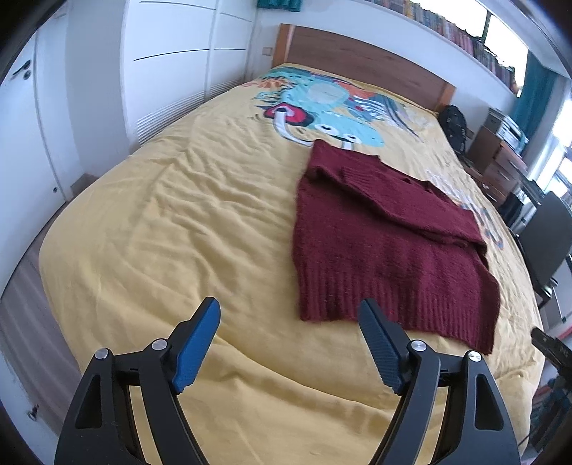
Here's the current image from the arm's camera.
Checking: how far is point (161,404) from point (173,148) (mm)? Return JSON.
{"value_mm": 550}
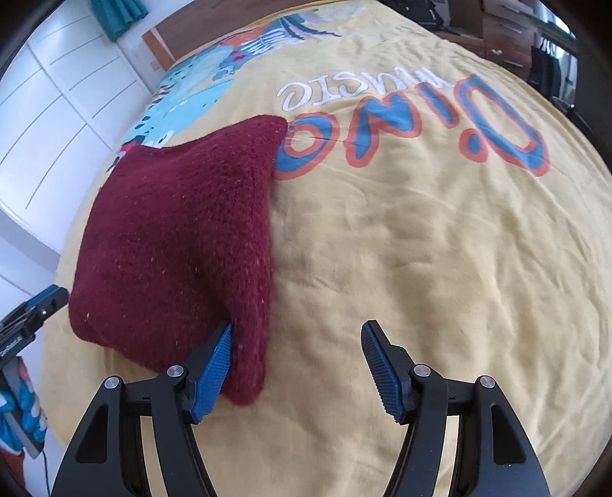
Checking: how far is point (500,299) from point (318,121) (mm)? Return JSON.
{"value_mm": 257}
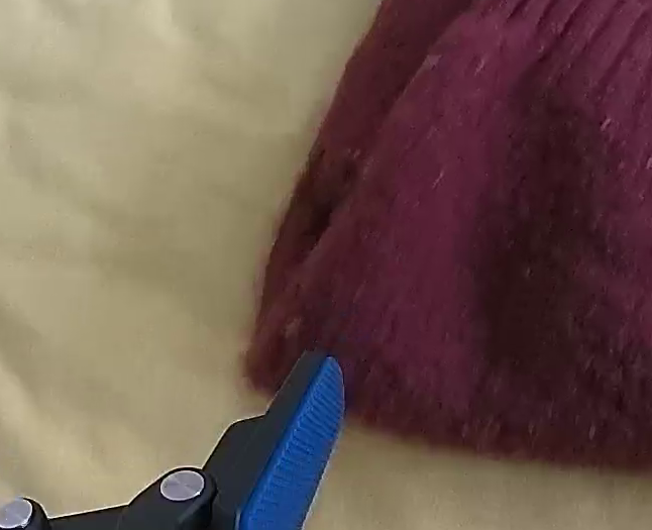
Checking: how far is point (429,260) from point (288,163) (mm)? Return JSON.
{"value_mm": 62}
